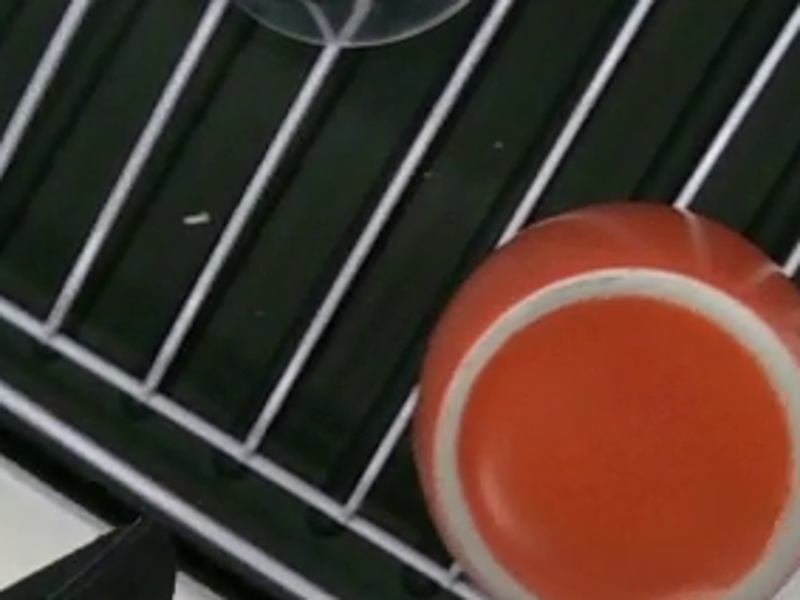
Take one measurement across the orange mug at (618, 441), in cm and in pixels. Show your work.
Physical size ≈ 6.9 cm
Opposite edges: (492, 598), (766, 259)
Apparent size = √((766 - 492)² + (598 - 259)²) = 436 px
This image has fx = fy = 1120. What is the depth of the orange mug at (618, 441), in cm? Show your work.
Distance from the camera = focal length · physical size / apparent size = 1120 · 6.9 / 436 = 17.7 cm
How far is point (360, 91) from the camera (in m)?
0.292
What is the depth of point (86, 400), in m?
0.302
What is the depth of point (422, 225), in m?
0.292
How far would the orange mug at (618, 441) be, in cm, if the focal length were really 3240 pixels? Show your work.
Distance from the camera = focal length · physical size / apparent size = 3240 · 6.9 / 436 = 51.3 cm
